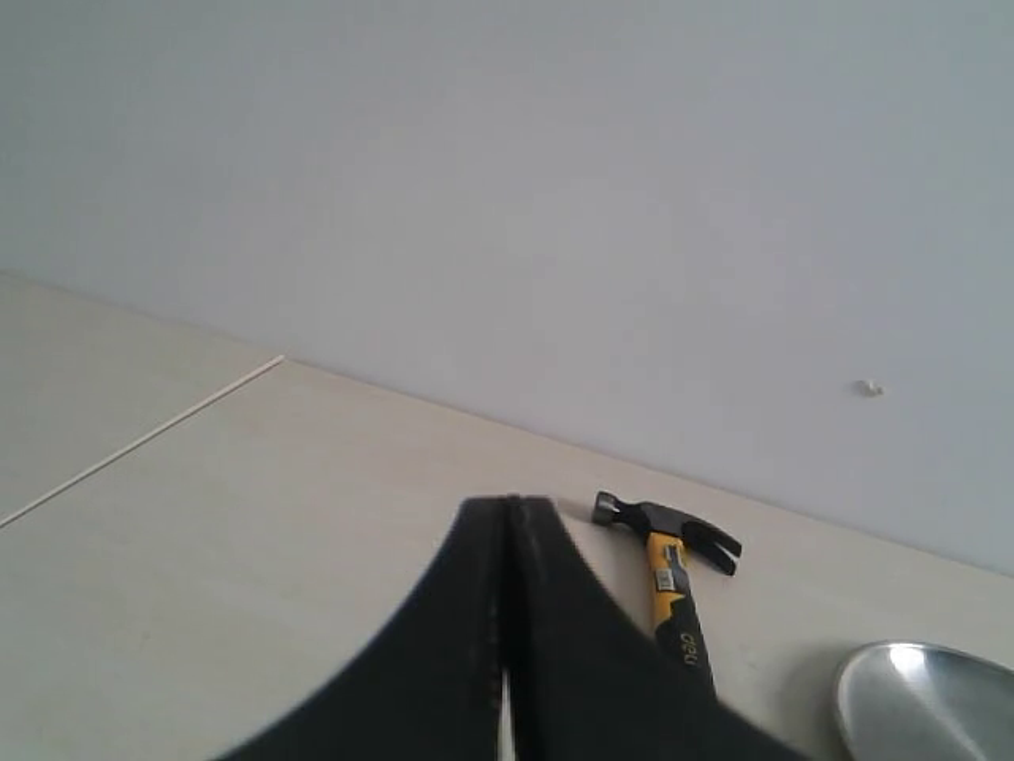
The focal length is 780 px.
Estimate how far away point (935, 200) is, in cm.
58.7
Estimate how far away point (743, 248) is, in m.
0.630
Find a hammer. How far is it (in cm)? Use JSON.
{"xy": [670, 531], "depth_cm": 55.9}
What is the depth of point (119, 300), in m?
0.797
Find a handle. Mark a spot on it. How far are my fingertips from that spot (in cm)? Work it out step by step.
Where the fingertips would meet: at (515, 553), depth ≈ 12.0 cm
Handle: at (677, 625), depth ≈ 46.4 cm
Forward = object depth − fingertip depth = 46.4 − 12.0 = 34.4 cm
Right of the fingertips ≈ 10.1 cm
Down from the fingertips ≈ 13.4 cm
Straight-line distance = √(forward² + right² + down²) = √(34.4² + 10.1² + 13.4²) = 38.3 cm
